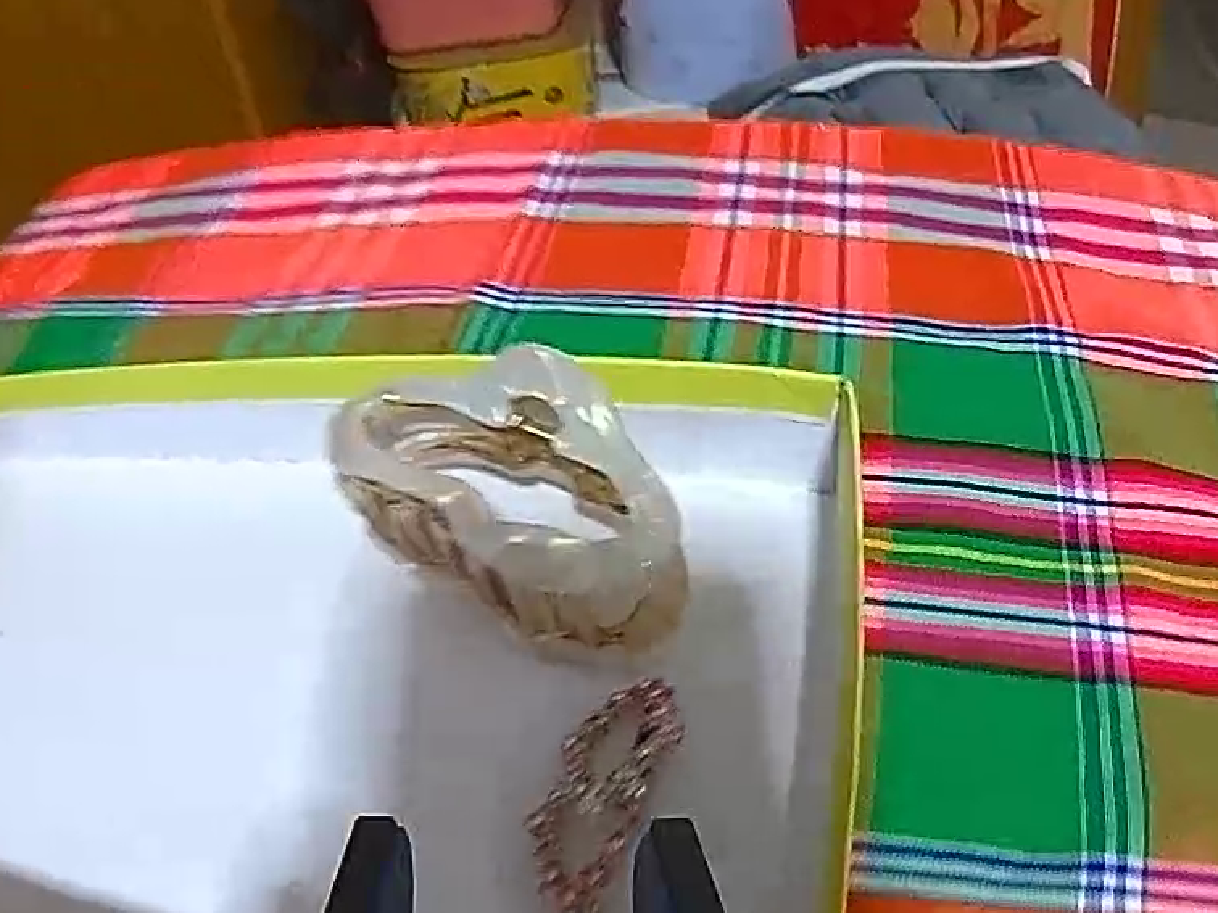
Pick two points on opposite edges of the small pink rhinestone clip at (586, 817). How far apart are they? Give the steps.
Actual size: about 4.8 cm
Edges: (551, 898), (648, 678)
Size in pixels = sqrt((648 - 551)^2 + (898 - 678)^2) = 240 px
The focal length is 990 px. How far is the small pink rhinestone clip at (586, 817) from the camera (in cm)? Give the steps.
Distance from the camera = focal length * actual size / size in pixels = 990 * 4.8 / 240 = 19.8 cm
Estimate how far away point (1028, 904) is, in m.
0.16
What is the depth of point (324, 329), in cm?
30.3
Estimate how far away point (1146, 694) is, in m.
0.18
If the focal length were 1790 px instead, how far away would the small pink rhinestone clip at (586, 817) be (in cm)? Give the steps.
Distance from the camera = focal length * actual size / size in pixels = 1790 * 4.8 / 240 = 35.8 cm
